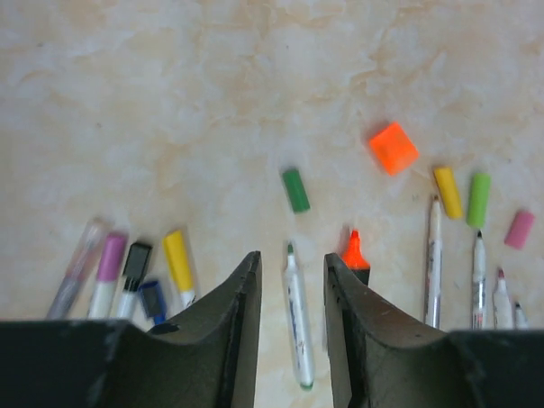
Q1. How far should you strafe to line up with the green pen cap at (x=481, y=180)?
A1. 14.4cm right.

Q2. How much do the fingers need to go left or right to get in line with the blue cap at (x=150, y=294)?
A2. 9.7cm left.

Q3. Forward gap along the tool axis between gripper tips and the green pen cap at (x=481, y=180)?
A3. Around 11.6cm.

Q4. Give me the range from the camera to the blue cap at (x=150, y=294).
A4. Around 23.7cm.

